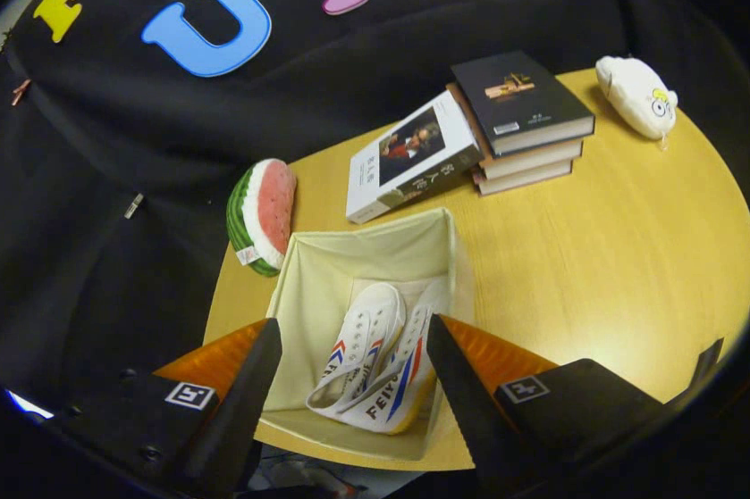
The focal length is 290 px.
> If a bug swapped left and right in a detector, which object would it wrongly call the right one, the watermelon-slice plush at (262, 214) or the white book at (412, 166)?
the watermelon-slice plush
> If x-coordinates increased from the right edge toward the left edge, would the watermelon-slice plush at (262, 214) have a higher x-coordinate than the white book at (412, 166)?
yes
